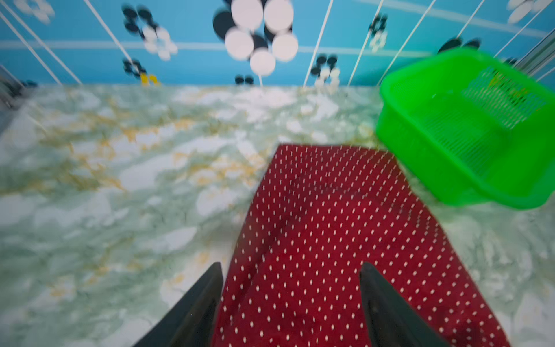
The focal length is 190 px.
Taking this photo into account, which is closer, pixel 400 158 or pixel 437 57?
pixel 400 158

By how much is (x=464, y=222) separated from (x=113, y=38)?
0.68 m

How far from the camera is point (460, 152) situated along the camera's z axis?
41.6 cm

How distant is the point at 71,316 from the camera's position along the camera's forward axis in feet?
0.68

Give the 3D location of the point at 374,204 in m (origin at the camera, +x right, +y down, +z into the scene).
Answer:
(0.125, 0.054, 0.274)

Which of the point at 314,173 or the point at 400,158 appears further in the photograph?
the point at 400,158

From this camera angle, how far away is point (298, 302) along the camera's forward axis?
0.23 metres

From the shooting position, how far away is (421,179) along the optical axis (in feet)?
1.17

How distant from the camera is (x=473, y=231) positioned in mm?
324

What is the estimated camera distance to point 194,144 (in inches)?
13.54

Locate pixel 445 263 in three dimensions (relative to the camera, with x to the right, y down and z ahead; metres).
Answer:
(0.200, 0.118, 0.243)

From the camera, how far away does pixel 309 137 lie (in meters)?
0.39

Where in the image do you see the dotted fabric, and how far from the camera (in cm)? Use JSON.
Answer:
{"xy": [330, 224], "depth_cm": 26.1}

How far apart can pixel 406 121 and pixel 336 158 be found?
123mm

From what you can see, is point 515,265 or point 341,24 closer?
point 515,265

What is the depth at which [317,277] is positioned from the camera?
239 mm

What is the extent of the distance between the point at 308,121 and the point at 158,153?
0.920 feet

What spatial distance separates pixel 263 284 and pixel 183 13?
424 millimetres
